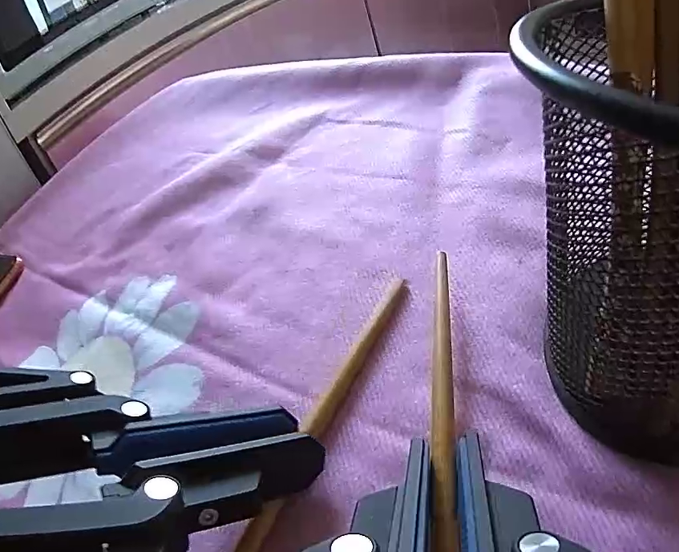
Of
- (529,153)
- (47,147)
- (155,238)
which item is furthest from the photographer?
(47,147)

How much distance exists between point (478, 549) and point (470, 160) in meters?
0.178

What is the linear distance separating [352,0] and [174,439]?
1.002 m

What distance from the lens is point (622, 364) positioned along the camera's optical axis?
9.4 cm

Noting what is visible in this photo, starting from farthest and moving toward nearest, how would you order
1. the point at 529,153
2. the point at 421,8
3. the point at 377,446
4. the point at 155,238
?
the point at 421,8
the point at 155,238
the point at 529,153
the point at 377,446

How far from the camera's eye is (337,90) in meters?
0.319

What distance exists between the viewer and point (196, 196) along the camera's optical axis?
276 millimetres

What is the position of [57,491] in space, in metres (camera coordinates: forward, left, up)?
(0.157, 0.116, -0.078)

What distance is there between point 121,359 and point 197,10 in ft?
2.131

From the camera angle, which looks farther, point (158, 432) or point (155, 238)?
point (155, 238)

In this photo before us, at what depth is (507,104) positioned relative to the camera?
0.237m

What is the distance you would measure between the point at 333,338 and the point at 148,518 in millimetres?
93

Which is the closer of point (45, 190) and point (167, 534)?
point (167, 534)

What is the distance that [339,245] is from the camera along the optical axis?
200 mm

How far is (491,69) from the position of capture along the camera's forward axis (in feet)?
0.861

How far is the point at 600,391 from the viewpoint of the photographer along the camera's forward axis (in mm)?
104

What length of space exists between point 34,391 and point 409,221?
0.150 metres

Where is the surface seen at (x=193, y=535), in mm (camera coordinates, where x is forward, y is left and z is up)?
(128, 47, -74)

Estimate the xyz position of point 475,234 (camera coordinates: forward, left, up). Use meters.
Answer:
(0.179, -0.050, 0.016)

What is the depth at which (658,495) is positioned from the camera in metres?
0.093

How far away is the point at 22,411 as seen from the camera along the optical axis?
10.9 centimetres

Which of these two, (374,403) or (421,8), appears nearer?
(374,403)

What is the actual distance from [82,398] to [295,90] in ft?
0.911
